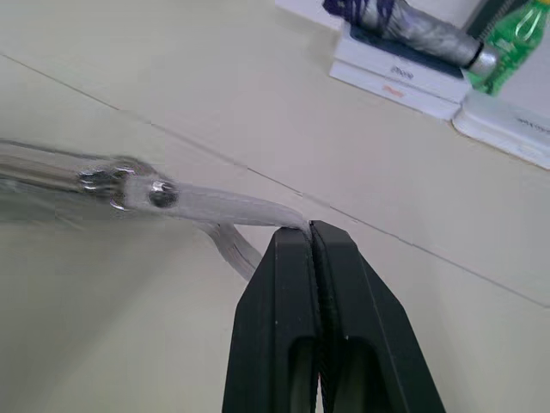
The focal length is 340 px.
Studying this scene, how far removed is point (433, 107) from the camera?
45.3cm

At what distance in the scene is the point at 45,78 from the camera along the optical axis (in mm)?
335

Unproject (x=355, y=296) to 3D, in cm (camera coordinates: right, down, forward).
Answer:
(1.6, 1.7, 6.4)

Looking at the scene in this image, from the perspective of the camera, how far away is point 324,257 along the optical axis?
0.074m

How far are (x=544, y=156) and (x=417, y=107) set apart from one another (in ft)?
0.601

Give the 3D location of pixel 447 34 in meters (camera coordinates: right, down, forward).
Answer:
(0.238, -0.233, 0.451)

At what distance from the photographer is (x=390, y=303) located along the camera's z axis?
2.56 inches

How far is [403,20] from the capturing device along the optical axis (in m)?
0.438

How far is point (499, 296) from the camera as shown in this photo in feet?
0.916

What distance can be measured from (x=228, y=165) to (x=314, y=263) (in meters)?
0.243

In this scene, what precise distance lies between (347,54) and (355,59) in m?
0.012

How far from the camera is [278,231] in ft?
0.287

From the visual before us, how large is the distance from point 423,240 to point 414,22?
308 mm

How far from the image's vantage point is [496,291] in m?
0.282

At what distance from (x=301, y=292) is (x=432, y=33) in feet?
1.634

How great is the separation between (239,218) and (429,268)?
0.792 ft

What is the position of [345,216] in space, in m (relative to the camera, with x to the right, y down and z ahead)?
(0.066, 0.008, 0.299)

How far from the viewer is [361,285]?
67 mm

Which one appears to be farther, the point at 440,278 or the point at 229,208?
the point at 440,278

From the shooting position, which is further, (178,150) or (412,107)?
(412,107)

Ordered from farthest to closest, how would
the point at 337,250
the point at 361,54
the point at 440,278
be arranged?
the point at 361,54 > the point at 440,278 > the point at 337,250

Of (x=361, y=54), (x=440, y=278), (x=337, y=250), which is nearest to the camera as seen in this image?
(x=337, y=250)
